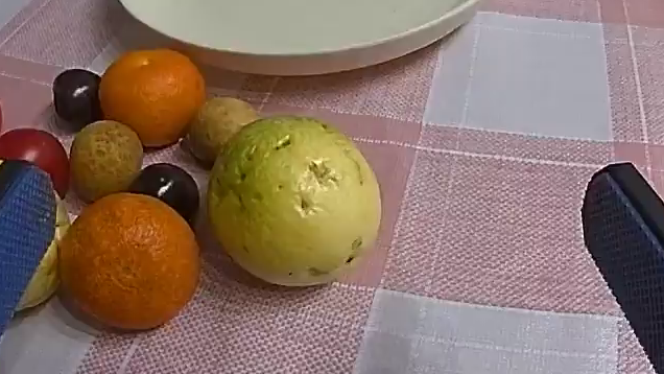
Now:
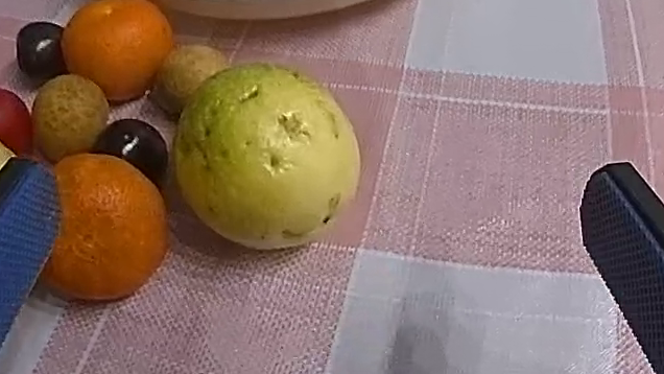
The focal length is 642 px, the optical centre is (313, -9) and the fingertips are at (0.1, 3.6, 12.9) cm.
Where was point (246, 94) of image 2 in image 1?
[280, 142]
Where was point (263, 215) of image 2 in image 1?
[292, 254]
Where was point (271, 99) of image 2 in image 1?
[303, 147]
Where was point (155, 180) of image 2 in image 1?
[188, 219]
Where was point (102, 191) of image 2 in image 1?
[142, 226]
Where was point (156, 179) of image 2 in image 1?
[189, 219]
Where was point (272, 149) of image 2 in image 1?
[303, 192]
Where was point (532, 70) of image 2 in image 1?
[544, 127]
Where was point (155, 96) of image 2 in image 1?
[187, 144]
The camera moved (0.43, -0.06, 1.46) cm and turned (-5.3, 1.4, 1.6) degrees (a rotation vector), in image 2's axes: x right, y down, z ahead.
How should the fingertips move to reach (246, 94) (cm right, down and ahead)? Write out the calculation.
Same point in image 1: (280, 142)
Lens distortion: small
With the camera's turn undone = (280, 142) rotated by (5.3, -1.4, -1.6) degrees = (268, 82)
Disparity in x = 268 - 246 = 22 px
Pixels from centre = 268 - 313 = -45 px
Depth = (focal length * move right - pixels from centre * move ahead) / disparity = (642 * 0.43 - (-45) * 1.46) / 22 = (276.06 - (-65.7)) / 22 = 341.76 / 22 = 15.5 cm
Right of the camera = (x - centre x) * depth / focal length = (246 - 313) * 15.5 / 642 = -1.6 cm
Down from the camera = (y - centre y) * depth / focal length = (94 - (-9)) * 15.5 / 642 = 2.5 cm
Offset = (right, down, depth) - fingertips = (-1.6, 2.5, 15.5) - (0.1, 3.6, 12.9) = (-1.7, -1.1, 2.6) cm
Would the fingertips close on that exact spot? no
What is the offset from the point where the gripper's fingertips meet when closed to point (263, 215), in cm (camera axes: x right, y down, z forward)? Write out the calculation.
Same point in image 1: (292, 254)
Lens distortion: too large to triangulate
Estimated depth: about 14.5 cm
Right of the camera: about -1.2 cm
Down from the camera: about 5.3 cm
Offset = (right, down, depth) - fingertips = (-1.2, 5.3, 14.5) - (0.1, 3.6, 12.9) = (-1.3, 1.7, 1.6) cm
Would the fingertips close on that exact spot? no
